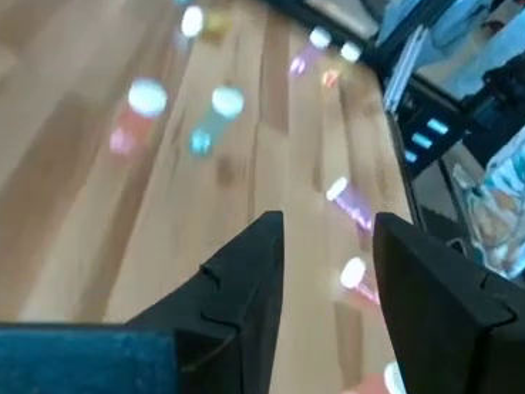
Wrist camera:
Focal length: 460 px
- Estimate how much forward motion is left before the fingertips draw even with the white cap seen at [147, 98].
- Around 23.3 cm forward.
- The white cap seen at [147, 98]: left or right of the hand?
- Left for the white cap seen at [147, 98].
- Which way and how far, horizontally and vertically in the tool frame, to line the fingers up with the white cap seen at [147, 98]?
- Shift 11.9 cm left and 2.1 cm down.
